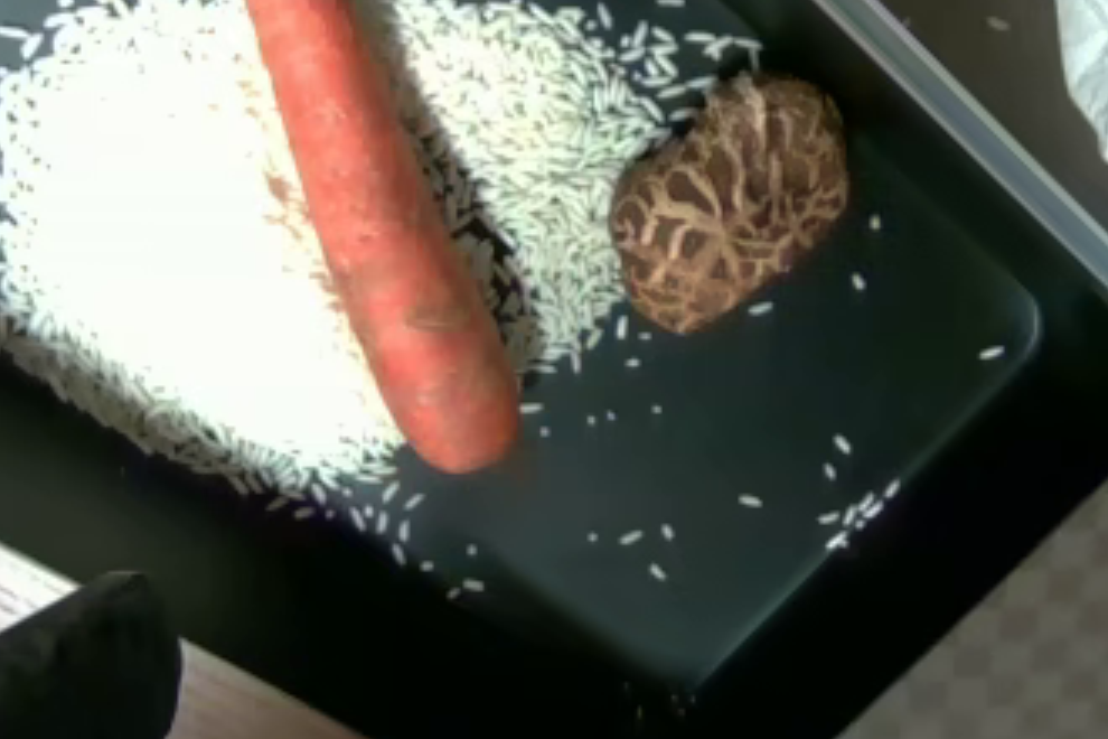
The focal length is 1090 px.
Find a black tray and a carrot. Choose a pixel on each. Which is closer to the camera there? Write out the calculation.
Black tray: pixel (622, 697), depth ≈ 30.8 cm
Carrot: pixel (404, 287), depth ≈ 22.7 cm
Depths: 22.7 < 30.8
Answer: carrot
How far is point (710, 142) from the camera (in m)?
0.236
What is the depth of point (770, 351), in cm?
27.8
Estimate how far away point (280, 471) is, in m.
0.265
